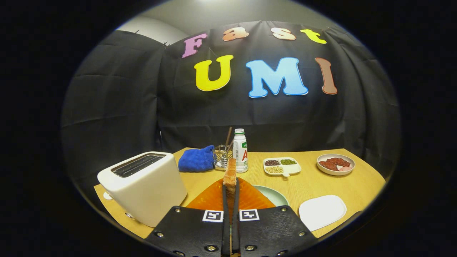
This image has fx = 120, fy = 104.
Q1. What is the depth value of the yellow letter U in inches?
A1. 29.4

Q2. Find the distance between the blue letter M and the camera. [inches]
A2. 21.9

